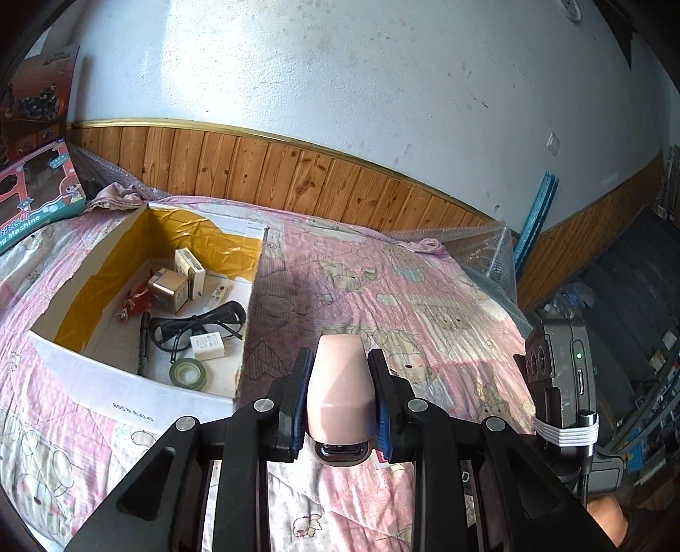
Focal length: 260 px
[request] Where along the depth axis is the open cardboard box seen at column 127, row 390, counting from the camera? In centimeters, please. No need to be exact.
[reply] 15 centimeters
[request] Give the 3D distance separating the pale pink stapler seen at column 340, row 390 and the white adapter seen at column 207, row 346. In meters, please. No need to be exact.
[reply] 0.28 meters
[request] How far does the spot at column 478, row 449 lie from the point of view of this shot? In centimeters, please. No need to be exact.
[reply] 6 centimeters
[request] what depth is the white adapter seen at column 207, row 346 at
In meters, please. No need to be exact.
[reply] 0.30 meters
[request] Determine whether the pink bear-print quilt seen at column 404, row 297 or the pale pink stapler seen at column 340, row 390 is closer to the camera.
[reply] the pale pink stapler
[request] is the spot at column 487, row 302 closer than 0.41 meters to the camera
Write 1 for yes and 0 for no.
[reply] 0
